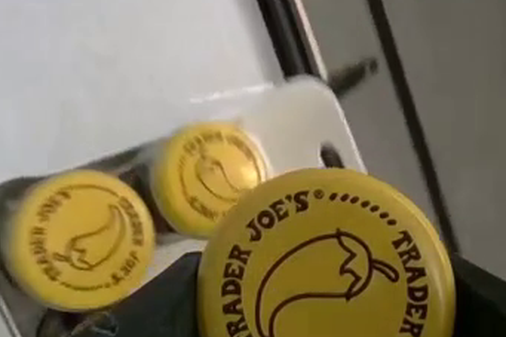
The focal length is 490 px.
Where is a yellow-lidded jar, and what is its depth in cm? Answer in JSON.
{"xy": [211, 161], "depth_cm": 19.9}
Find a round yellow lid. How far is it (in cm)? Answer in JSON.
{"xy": [330, 300], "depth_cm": 8.7}
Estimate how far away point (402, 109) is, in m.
1.62
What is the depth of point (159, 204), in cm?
19.3
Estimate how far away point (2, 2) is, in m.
0.26
